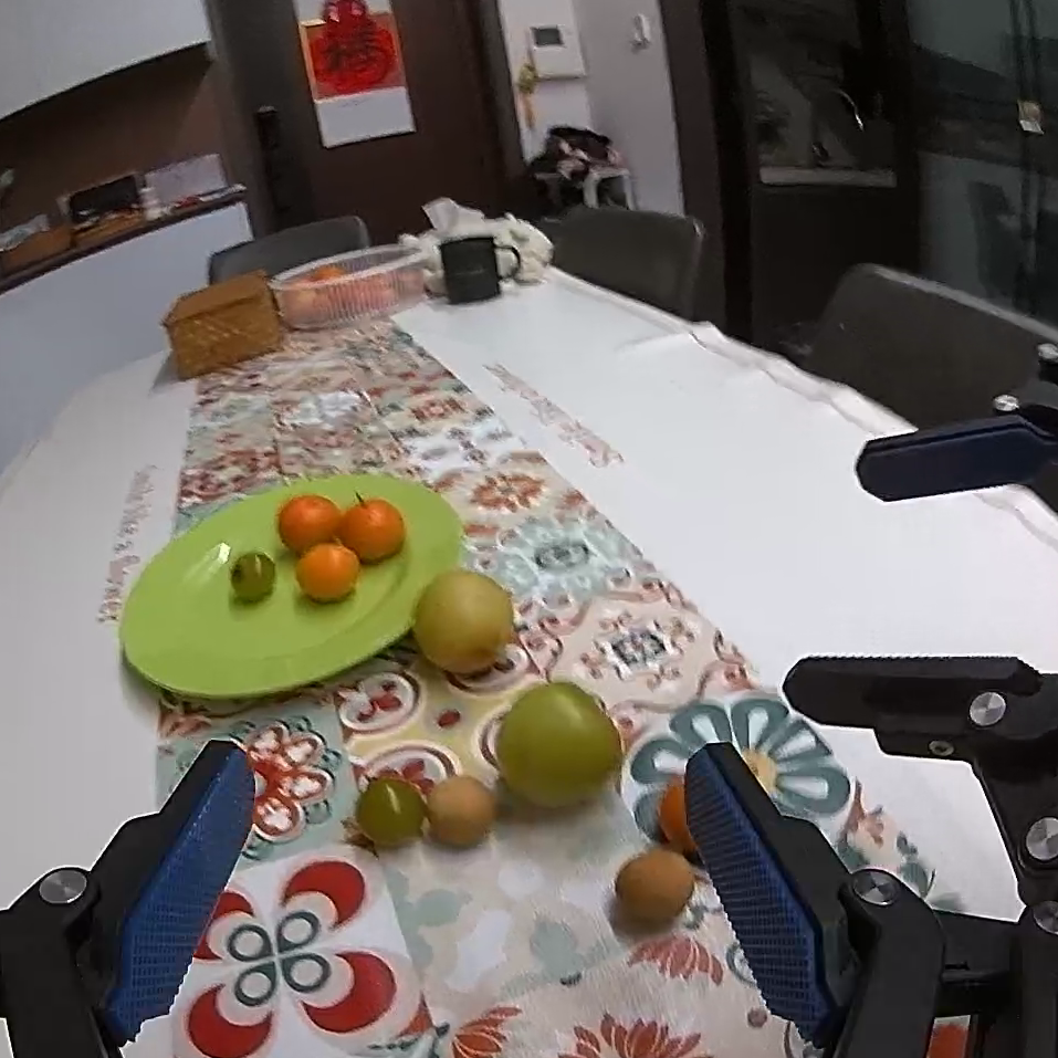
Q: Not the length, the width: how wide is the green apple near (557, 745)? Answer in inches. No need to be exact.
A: It measures about 2 inches.
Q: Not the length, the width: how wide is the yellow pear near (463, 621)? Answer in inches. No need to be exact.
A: It measures about 2 inches.
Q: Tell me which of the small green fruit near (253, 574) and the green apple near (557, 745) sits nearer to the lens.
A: The green apple is in front.
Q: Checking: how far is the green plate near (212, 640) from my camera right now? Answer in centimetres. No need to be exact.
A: 38 centimetres or so.
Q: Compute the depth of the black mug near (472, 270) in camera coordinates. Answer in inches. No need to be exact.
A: Roughly 36 inches.
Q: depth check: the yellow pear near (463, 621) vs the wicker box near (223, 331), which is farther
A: The wicker box is the more distant one.
